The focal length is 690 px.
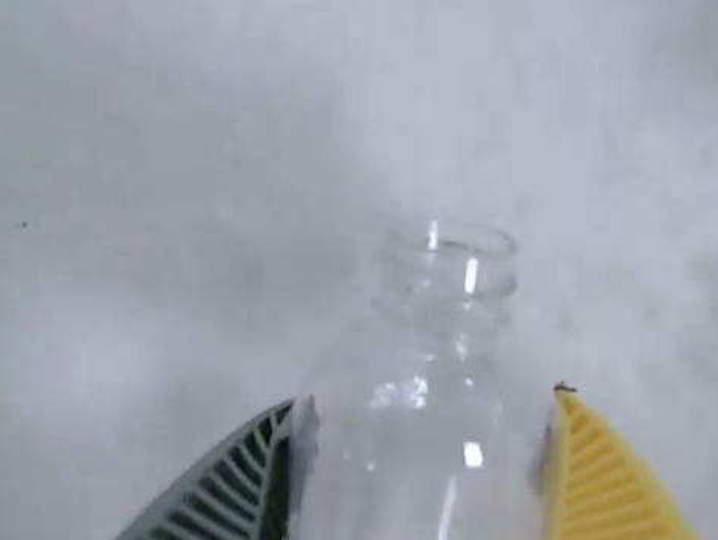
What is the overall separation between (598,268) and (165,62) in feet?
0.30

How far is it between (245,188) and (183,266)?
0.82 inches

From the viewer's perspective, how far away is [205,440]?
6.04 inches

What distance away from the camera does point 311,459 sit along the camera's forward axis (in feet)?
0.38

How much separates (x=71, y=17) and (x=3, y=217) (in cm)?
4.1

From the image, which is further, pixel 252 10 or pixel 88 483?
pixel 88 483

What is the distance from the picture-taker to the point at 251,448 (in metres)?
0.11

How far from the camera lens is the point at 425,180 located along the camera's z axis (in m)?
0.14

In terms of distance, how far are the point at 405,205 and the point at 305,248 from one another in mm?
22

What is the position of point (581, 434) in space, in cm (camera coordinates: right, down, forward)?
(3.7, 2.7, 11.2)

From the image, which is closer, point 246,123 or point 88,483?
point 246,123

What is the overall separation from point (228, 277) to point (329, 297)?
0.02 m

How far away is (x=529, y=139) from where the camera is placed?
0.435 ft

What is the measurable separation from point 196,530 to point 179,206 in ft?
0.23

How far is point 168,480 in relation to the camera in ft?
0.51

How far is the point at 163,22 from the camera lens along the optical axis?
0.13 m

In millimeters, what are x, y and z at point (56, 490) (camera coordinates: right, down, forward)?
(-69, 50, 159)

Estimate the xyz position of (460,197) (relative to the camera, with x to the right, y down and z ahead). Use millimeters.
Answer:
(20, -14, 136)

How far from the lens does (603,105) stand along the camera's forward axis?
130mm

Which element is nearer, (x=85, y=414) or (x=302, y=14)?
(x=302, y=14)

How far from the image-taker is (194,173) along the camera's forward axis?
5.40 inches
